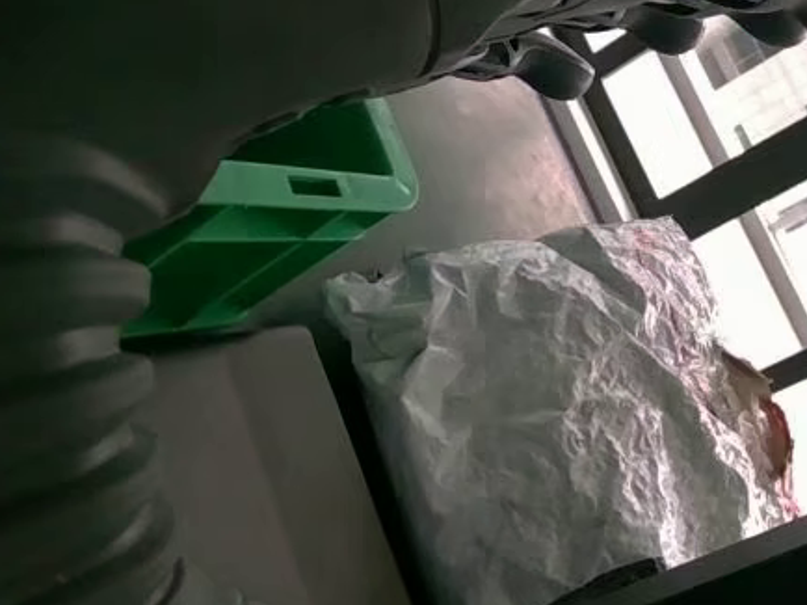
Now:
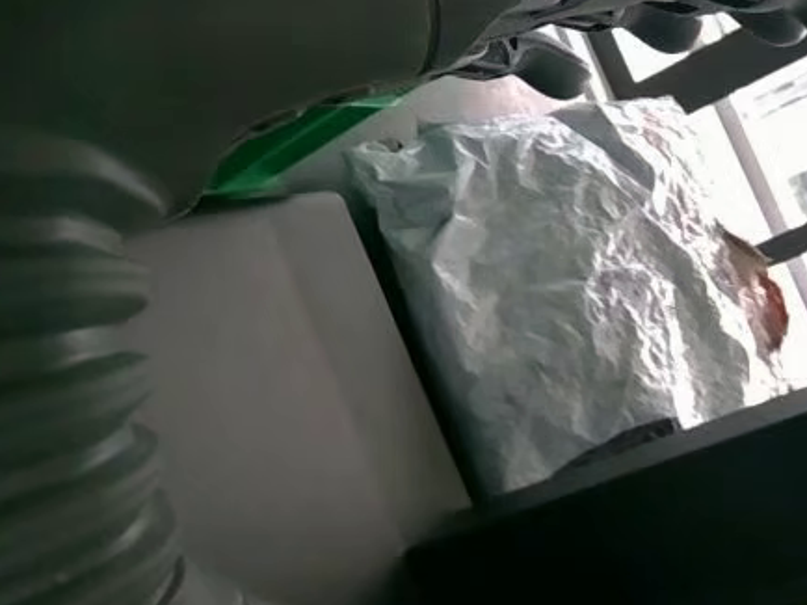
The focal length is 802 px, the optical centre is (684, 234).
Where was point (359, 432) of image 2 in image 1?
[307, 583]
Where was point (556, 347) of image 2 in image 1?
[531, 483]
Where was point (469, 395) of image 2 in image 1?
[436, 539]
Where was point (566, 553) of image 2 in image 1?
out of view
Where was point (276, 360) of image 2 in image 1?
[218, 507]
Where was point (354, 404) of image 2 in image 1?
[303, 552]
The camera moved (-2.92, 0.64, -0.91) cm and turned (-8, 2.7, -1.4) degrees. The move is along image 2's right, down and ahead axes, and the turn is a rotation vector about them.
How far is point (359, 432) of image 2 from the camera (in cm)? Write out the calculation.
Match in image 1: (307, 583)
Lens distortion: small
Corrected for the turn = (307, 583) rotated by (8, -2.7, 1.4) degrees = (273, 454)
Parallax in x = 273 − 359 = -86 px
Pixels from centre = 273 − 684 = -411 px
Depth = (focal length × move right − pixels from centre × move ahead) / parallax = (802 × (-2.92) − (-411) × (-0.91)) / (-86) = (-2341.84 − 374.01) / (-86) = -2715.85 / (-86) = 31.6 cm
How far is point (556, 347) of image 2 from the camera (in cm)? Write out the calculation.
Match in image 1: (531, 483)
Lens distortion: small
Corrected for the turn = (531, 483) rotated by (8, -2.7, 1.4) degrees = (492, 362)
Parallax in x = 492 − 556 = -64 px
Pixels from centre = 492 − 684 = -192 px
Depth = (focal length × move right − pixels from centre × move ahead) / parallax = (802 × (-2.92) − (-192) × (-0.91)) / (-64) = (-2341.84 − 174.72) / (-64) = -2516.56 / (-64) = 39.3 cm
